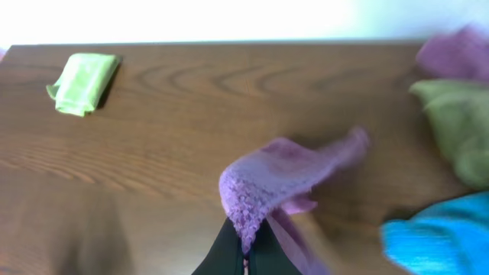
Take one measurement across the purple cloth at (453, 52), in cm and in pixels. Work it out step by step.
Actual size: about 6.8 cm
Edge pixels: (451, 78), (456, 33)
Apparent size = sqrt((456 - 451)^2 + (78 - 33)^2) = 45 px
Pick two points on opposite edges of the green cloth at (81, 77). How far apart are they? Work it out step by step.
Actual size: about 15.3 cm
Edge pixels: (63, 112), (93, 54)
Apparent size = sqrt((93 - 63)^2 + (112 - 54)^2) = 65 px
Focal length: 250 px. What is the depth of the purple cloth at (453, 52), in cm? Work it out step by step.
Distance = focal length * actual size / apparent size = 250 * 6.8 / 45 = 37.8 cm
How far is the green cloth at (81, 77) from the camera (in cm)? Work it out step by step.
Distance = focal length * actual size / apparent size = 250 * 15.3 / 65 = 58.8 cm
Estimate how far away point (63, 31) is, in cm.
69.8
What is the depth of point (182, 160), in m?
0.466
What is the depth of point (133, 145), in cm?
50.6
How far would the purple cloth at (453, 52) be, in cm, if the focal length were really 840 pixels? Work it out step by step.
Distance = focal length * actual size / apparent size = 840 * 6.8 / 45 = 126.9 cm
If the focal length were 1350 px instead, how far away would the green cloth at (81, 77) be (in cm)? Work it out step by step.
Distance = focal length * actual size / apparent size = 1350 * 15.3 / 65 = 317.8 cm
